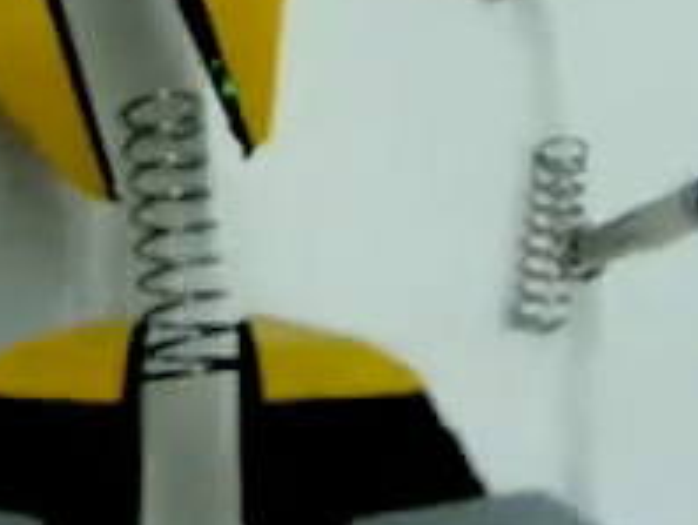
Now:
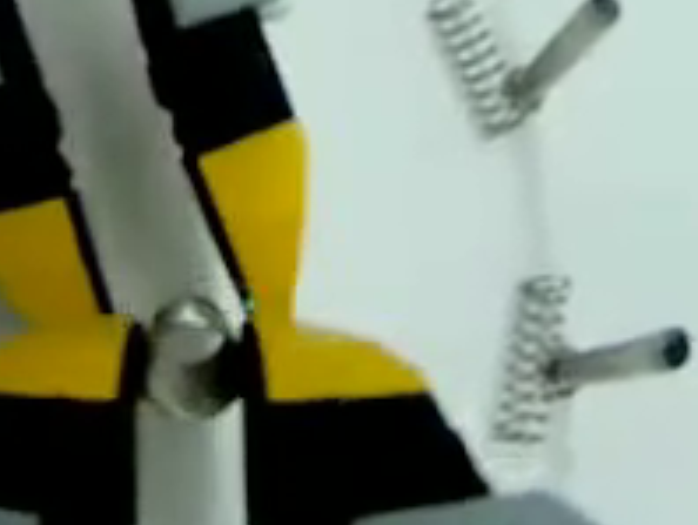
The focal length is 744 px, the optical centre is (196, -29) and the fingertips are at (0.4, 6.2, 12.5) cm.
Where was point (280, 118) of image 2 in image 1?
out of view
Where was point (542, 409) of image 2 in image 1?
[562, 290]
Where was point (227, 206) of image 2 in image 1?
out of view
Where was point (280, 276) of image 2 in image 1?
[257, 46]
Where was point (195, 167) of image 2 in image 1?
out of view
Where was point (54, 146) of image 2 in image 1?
out of view
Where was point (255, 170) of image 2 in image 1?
out of view
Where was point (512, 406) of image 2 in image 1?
[528, 288]
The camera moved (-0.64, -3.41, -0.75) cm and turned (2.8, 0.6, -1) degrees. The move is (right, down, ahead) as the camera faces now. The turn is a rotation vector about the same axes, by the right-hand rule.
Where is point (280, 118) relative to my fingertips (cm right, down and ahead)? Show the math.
Match in image 1: out of view, so can't triangulate
Estimated depth ≈ 13.3 cm
Right of the camera = (x - centre x) × depth / focal length = (280 - 196) × 13.3 / 744 = 1.5 cm
Down from the camera = (y - centre y) × depth / focal length = (118 - (-29)) × 13.3 / 744 = 2.6 cm
Offset = (right, down, depth) - fingertips = (1.5, 2.6, 13.3) - (0.4, 6.2, 12.5) = (1.1, -3.6, 0.8) cm
Would closing now pinch that exact spot? no
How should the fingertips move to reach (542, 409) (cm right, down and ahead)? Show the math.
Match in image 1: (562, 290)
Lens distortion: too large to triangulate
Estimated depth ≈ 17.5 cm
Right of the camera ≈ 10.3 cm
Down from the camera ≈ 13.0 cm
Offset = (right, down, depth) - fingertips = (10.3, 13.0, 17.5) - (0.4, 6.2, 12.5) = (9.9, 6.8, 5.0) cm
Would closing now pinch that exact spot? no
